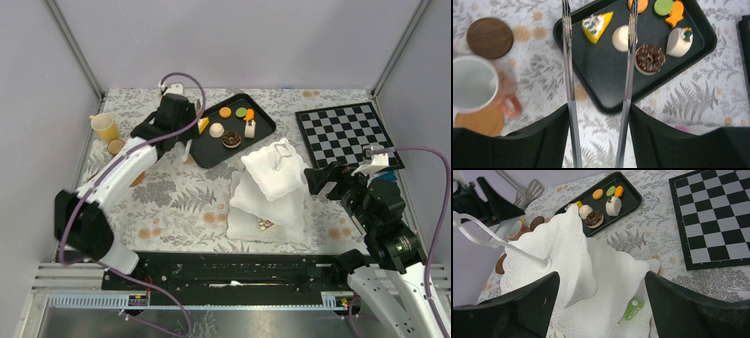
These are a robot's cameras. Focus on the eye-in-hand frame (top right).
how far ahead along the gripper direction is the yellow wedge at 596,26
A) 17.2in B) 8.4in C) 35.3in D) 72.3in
B
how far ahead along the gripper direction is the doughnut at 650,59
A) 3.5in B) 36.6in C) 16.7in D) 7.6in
D
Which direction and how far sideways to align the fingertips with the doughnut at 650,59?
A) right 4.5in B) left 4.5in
A
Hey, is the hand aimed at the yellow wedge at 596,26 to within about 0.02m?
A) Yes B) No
B
